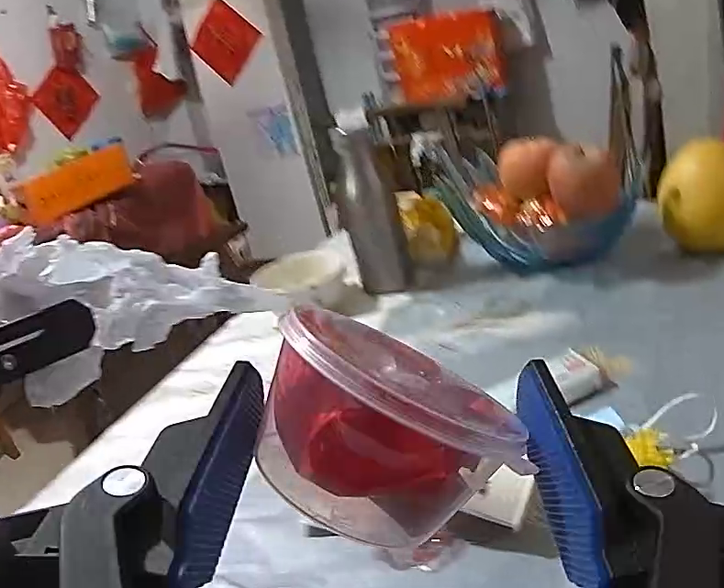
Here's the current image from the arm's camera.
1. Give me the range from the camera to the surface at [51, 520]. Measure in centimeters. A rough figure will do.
7 centimeters
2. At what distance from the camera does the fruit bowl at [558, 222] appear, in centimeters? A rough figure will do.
61 centimeters
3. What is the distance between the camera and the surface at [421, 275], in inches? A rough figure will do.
29 inches
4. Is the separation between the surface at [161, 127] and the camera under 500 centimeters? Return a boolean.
true
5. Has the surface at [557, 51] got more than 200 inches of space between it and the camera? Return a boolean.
false
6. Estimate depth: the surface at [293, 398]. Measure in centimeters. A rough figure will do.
11 centimeters
